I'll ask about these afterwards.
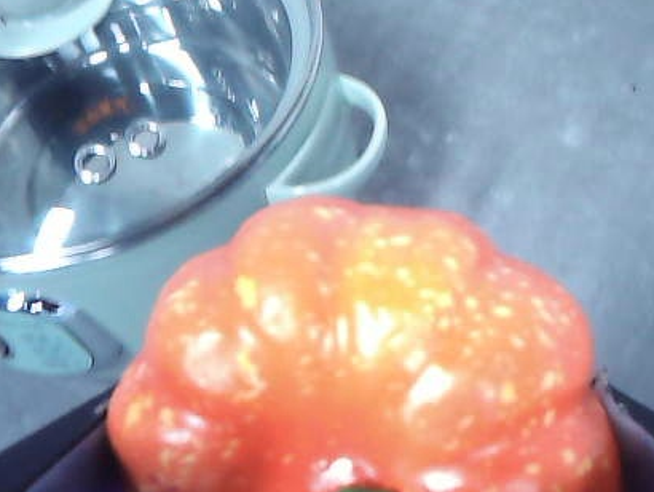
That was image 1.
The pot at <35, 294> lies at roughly 30.3 centimeters from the camera.
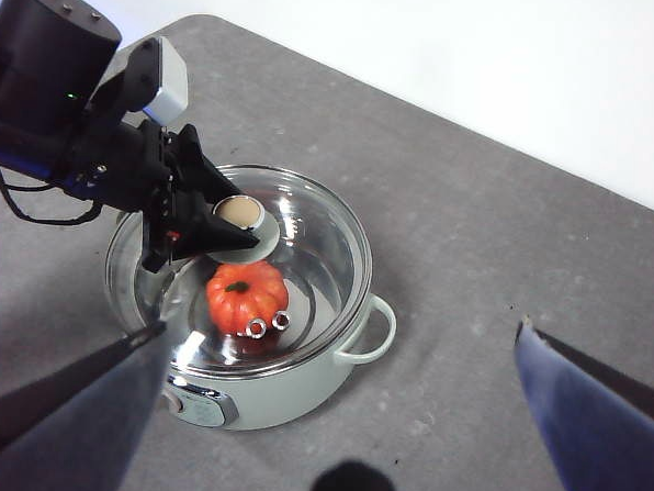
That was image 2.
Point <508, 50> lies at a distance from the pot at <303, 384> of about 54.9 centimeters.
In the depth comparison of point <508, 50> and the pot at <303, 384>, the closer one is the pot at <303, 384>.
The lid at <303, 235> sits 55.3 centimeters from the camera.
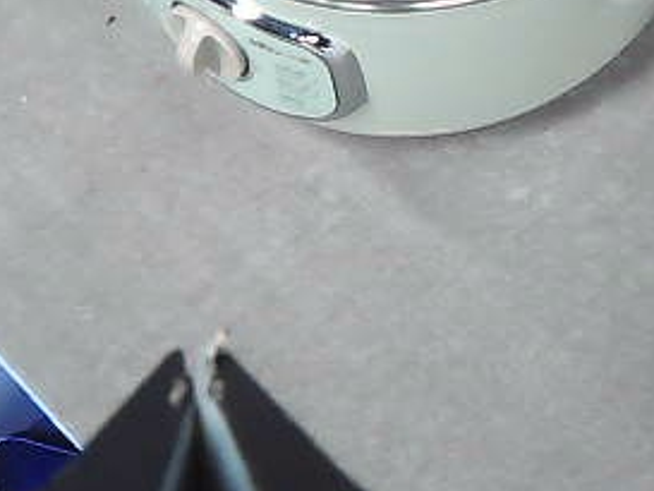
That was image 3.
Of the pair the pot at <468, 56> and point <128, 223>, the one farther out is point <128, 223>.
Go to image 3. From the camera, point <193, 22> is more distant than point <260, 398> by 29.6 centimeters.
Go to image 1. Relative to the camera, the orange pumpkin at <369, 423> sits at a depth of 8.9 centimeters.
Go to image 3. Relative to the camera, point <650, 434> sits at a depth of 45.4 centimeters.
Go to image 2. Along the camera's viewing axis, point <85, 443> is 9.4 centimeters out.
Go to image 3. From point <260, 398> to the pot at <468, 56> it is 30.4 centimeters.
